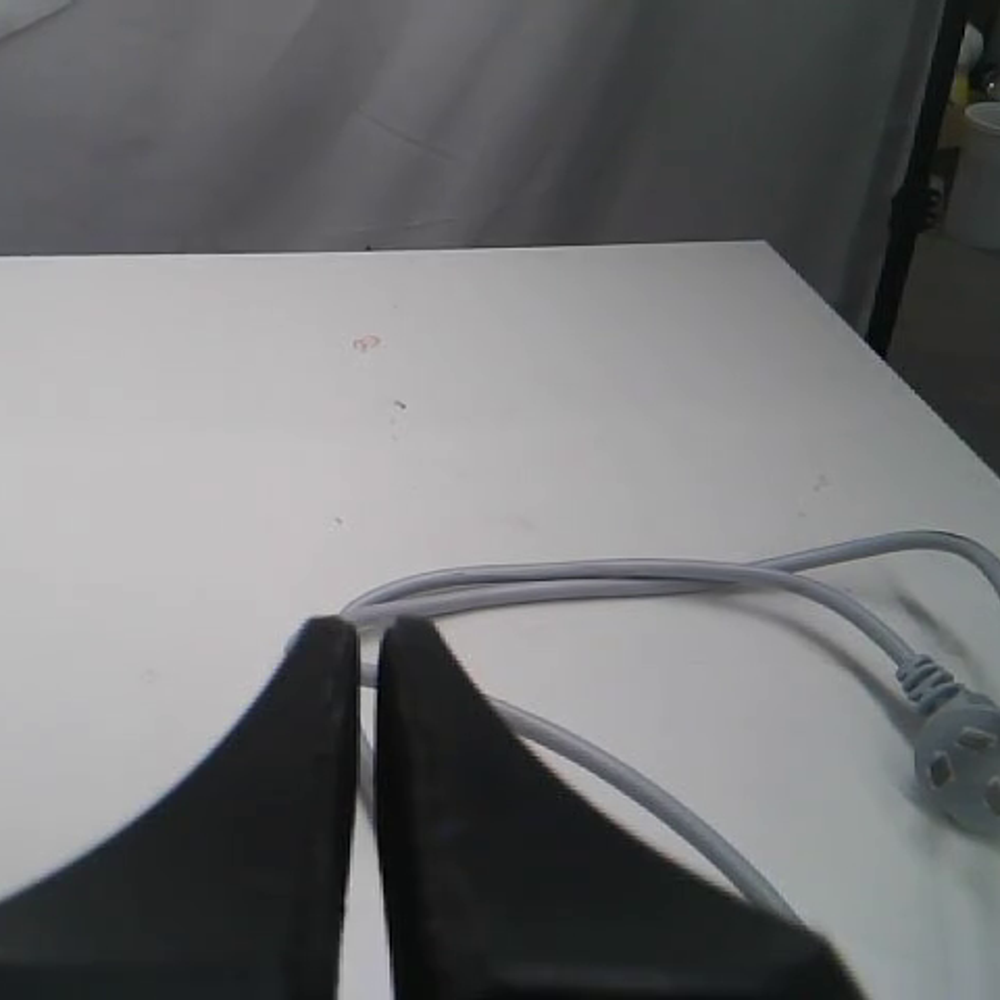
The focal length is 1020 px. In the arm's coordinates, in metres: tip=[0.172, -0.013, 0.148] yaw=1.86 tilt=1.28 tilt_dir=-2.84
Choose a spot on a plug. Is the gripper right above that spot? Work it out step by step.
Plug: at (967, 761)
Where the gripper would land: below the picture
Offset right in the picture ≈ 0.181 m
Offset up in the picture ≈ 0.116 m
Picture right, in the arm's axes = (cos(yaw), sin(yaw)) = (cos(1.86), sin(1.86)) = (-0.285, 0.958)
Picture up, in the arm's axes = (-sin(yaw), cos(yaw)) = (-0.958, -0.285)
Move = offset right · picture right + offset up · picture up = 0.181 · (-0.285, 0.958) + 0.116 · (-0.958, -0.285) = (-0.163, 0.140) m
Goal = tip + move = (0.172, -0.013) + (-0.163, 0.140) = (0.009, 0.127) m
Distance to move = √((-0.163)² + 0.140²) = 0.215 m
Lined up (within 0.02 m)? 0.215 ≥ 0.02, so no
